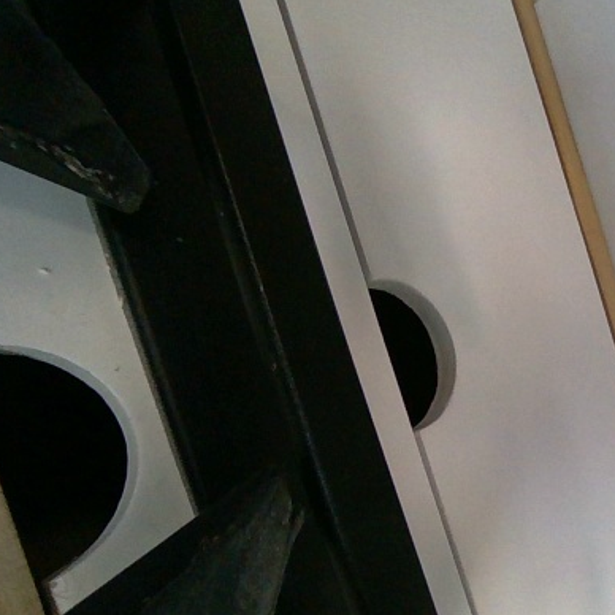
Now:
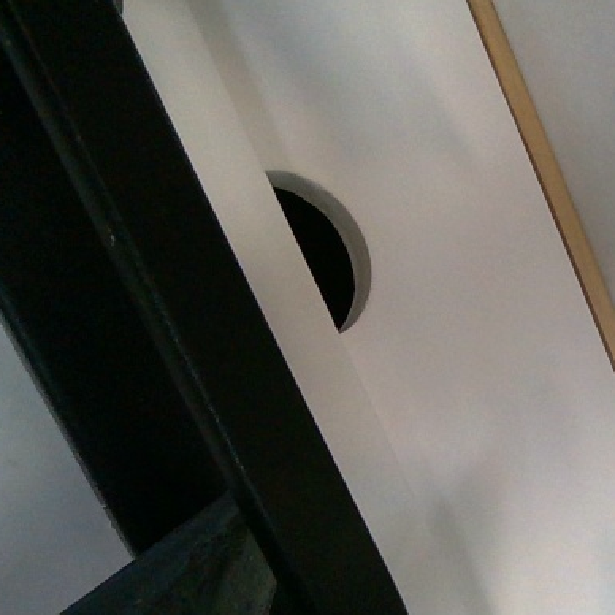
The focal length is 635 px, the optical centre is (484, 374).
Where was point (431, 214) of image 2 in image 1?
[507, 322]
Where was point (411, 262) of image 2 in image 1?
[487, 364]
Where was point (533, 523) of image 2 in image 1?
[570, 614]
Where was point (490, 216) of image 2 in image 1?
[556, 325]
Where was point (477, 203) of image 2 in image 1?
[546, 313]
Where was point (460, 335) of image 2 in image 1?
[522, 432]
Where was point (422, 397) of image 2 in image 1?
[486, 487]
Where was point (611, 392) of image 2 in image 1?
out of view
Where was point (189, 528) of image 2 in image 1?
on the gripper
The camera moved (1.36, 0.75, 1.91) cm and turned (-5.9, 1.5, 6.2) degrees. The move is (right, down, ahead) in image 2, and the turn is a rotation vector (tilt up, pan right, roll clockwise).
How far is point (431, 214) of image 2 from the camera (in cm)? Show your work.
Same point in image 1: (507, 322)
Lens distortion: small
With the camera's turn undone = (507, 322) rotated by (5.9, -1.5, -6.2) degrees = (481, 254)
Disparity in x = 481 - 431 = 50 px
Pixels from centre = 481 - 484 = -3 px
Depth = (focal length · move right - pixels from centre · move ahead) / disparity = (635 · 1.36 - (-3) · 1.91) / 50 = (863.6 - (-5.73)) / 50 = 869.33 / 50 = 17.4 cm
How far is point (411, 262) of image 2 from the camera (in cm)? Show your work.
Same point in image 1: (487, 364)
Lens distortion: small
With the camera's turn undone = (487, 364) rotated by (5.9, -1.5, -6.2) degrees = (466, 299)
Disparity in x = 466 - 411 = 55 px
Pixels from centre = 466 - 484 = -18 px
Depth = (focal length · move right - pixels from centre · move ahead) / disparity = (635 · 1.36 - (-18) · 1.91) / 55 = (863.6 - (-34.38)) / 55 = 897.98 / 55 = 16.3 cm
